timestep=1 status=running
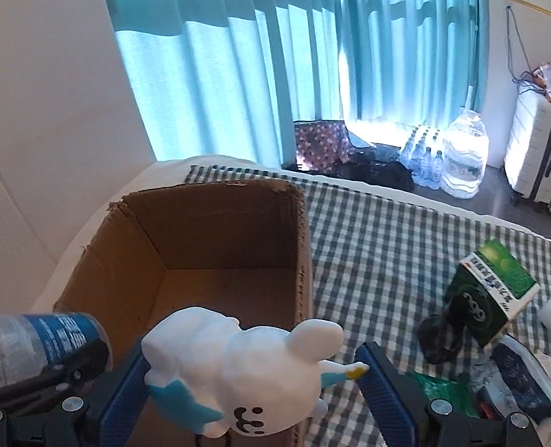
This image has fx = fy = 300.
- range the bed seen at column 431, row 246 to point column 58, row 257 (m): 0.65
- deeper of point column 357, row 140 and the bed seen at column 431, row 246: point column 357, row 140
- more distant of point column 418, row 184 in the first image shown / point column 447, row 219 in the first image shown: point column 418, row 184 in the first image shown
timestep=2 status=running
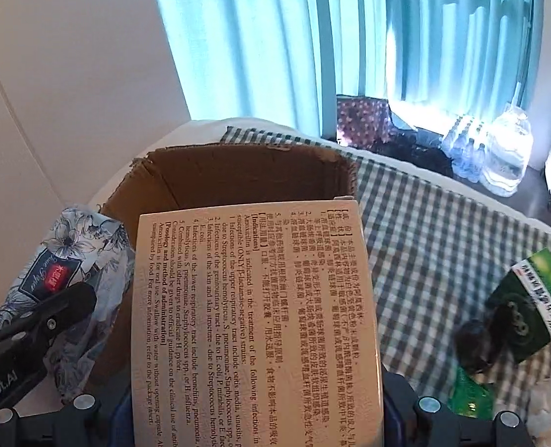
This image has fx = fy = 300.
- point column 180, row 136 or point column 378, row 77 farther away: point column 378, row 77
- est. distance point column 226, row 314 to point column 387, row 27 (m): 2.00
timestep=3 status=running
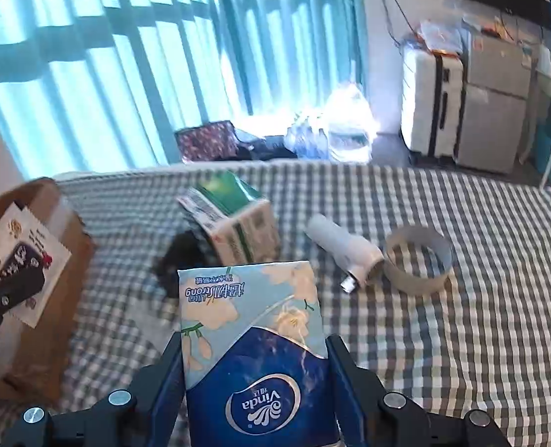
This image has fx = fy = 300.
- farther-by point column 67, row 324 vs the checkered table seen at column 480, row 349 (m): 0.07
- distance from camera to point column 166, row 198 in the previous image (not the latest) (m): 0.34
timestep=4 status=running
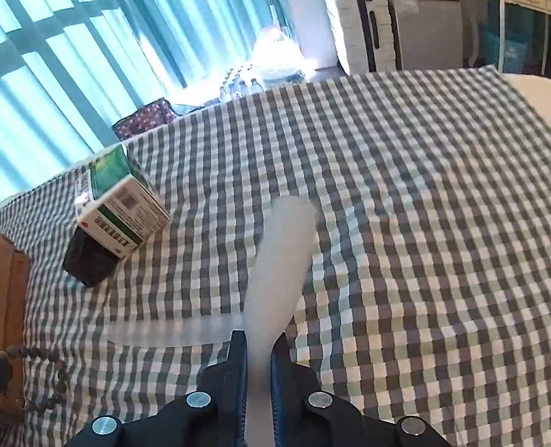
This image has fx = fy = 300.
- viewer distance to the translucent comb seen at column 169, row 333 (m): 0.24
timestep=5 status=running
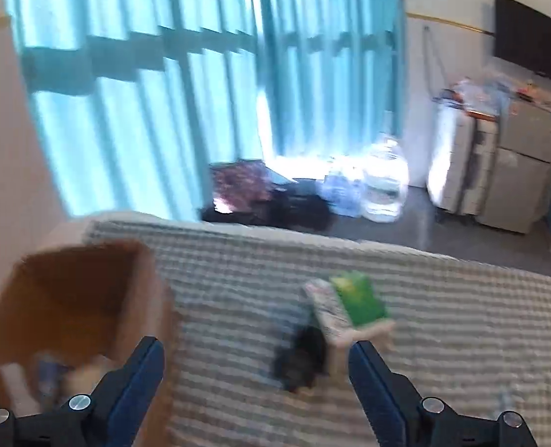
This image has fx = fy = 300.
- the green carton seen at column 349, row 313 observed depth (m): 0.31
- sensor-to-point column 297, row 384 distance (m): 0.31
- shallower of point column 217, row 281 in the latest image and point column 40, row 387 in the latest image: point column 40, row 387 in the latest image
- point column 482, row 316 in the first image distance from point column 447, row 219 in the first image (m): 0.18
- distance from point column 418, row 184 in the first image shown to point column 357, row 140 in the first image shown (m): 0.47
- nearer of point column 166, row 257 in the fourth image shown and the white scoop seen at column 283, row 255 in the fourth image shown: white scoop seen at column 283, row 255 in the fourth image shown
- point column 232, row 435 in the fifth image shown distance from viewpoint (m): 0.27
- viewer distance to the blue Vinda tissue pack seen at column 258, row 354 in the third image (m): 0.10
